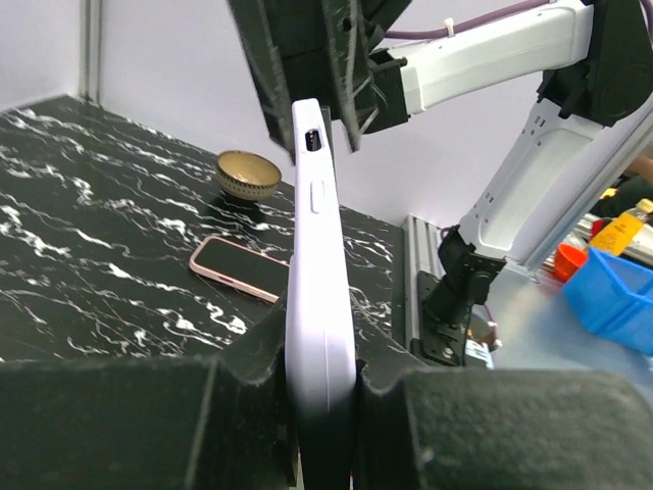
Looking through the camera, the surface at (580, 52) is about 36.9cm away.
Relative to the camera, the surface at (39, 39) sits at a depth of 67.8cm.
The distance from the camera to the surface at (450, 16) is 67.1cm.
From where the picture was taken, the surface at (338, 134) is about 82.2cm away.
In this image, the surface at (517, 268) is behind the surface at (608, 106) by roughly 48.5cm.
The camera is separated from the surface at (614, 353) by 74.0cm.
